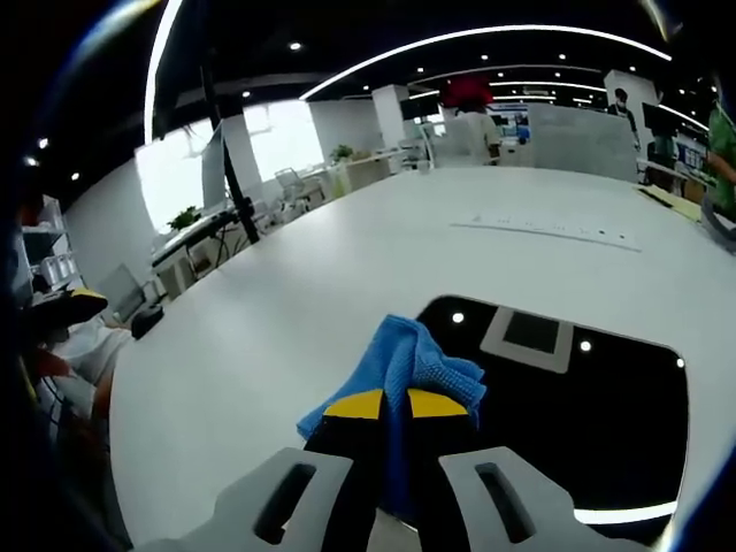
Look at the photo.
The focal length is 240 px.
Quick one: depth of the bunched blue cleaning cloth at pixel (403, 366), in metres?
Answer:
about 0.120 metres
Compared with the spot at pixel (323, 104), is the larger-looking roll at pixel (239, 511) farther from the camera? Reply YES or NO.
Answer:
I'd need a view that shows the larger-looking roll, and this one doesn't.
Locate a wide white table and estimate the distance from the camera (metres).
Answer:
(344, 265), 0.310 metres
